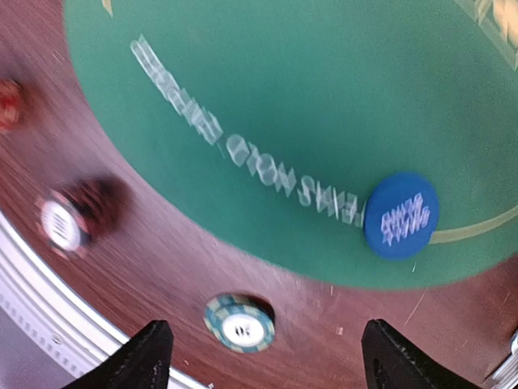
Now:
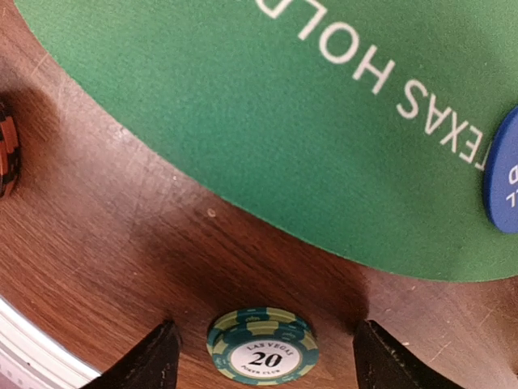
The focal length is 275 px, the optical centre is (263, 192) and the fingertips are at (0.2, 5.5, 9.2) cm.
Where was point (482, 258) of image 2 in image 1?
[376, 275]
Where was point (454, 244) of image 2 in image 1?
[349, 266]
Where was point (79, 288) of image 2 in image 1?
[142, 287]
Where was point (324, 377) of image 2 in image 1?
[288, 351]
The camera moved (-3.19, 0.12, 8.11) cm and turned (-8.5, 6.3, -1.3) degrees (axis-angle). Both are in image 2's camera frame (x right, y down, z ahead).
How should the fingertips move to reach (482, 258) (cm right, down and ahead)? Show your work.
Match in image 1: (376, 275)
Lens distortion: too large to triangulate
Estimated depth ≈ 8.1 cm
Right of the camera ≈ 8.6 cm
Down from the camera ≈ 2.6 cm
From the fingertips = (right, down, depth) - fingertips = (8.6, 2.6, 8.1) - (0.2, 5.5, 9.2) = (8.4, -2.9, -1.1) cm
Would closing now pinch that exact spot? no
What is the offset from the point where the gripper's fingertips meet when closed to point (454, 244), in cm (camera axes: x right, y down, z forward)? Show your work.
Match in image 1: (349, 266)
Lens distortion: too large to triangulate
Estimated depth ≈ 7.8 cm
Right of the camera ≈ 6.6 cm
Down from the camera ≈ 1.8 cm
From the fingertips = (right, down, depth) - fingertips = (6.6, 1.8, 7.8) - (0.2, 5.5, 9.2) = (6.4, -3.7, -1.4) cm
Would closing now pinch that exact spot? no
